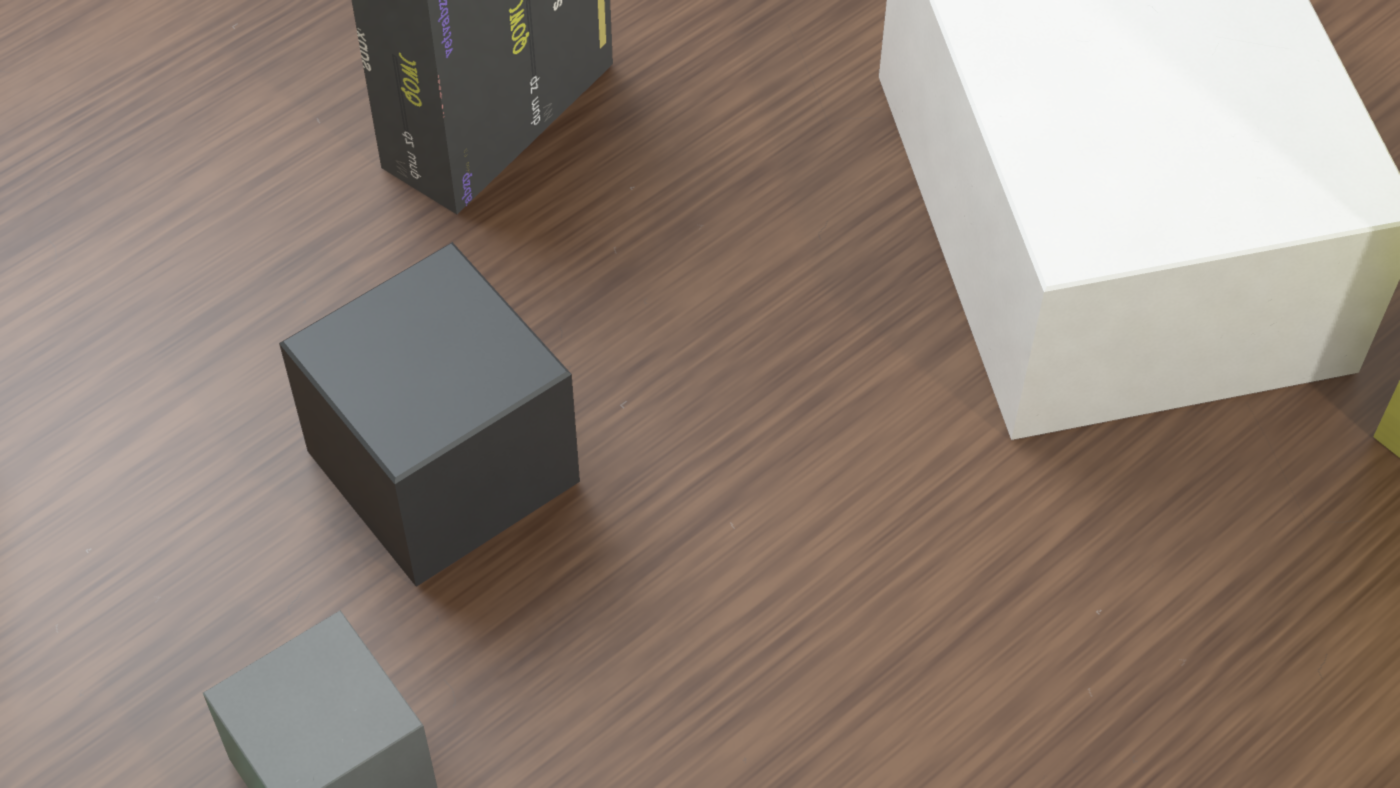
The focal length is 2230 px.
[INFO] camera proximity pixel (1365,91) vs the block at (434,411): block at (434,411)
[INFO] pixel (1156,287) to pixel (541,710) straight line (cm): 17
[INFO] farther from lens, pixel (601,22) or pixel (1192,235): pixel (601,22)
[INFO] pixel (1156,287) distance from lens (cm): 50
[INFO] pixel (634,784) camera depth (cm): 49
